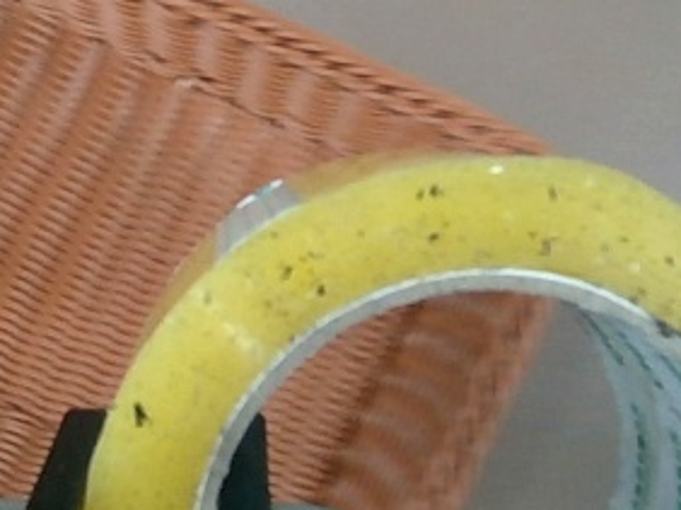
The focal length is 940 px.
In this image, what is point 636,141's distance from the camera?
43.0cm

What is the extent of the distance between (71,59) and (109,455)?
0.32 meters

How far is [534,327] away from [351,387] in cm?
9.7

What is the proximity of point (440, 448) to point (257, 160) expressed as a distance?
0.14m

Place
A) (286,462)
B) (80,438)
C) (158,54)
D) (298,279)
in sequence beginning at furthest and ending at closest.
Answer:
(286,462) > (158,54) > (80,438) > (298,279)

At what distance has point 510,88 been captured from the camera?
1.392ft

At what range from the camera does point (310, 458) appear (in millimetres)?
438

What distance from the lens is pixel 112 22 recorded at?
15.51 inches

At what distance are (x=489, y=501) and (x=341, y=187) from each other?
0.35 metres

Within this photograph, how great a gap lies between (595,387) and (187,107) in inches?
8.73

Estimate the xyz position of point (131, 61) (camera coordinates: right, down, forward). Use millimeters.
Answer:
(-95, -87, 411)

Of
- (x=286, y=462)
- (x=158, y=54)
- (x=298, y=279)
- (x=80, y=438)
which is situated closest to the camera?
(x=298, y=279)

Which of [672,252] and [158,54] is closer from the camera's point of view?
[672,252]

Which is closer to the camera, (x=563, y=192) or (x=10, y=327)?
(x=563, y=192)

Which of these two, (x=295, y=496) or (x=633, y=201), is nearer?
(x=633, y=201)

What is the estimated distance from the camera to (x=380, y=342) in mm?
432

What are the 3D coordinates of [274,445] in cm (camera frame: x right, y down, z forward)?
(-3.1, 8.6, 43.6)

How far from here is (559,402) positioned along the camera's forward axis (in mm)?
444

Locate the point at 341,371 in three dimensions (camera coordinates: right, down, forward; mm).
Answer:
(-1, 51, 433)

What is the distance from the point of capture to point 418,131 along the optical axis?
1.240 ft

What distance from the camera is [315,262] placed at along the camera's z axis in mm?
125

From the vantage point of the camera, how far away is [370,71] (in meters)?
0.36

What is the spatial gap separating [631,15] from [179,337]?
1.159 ft
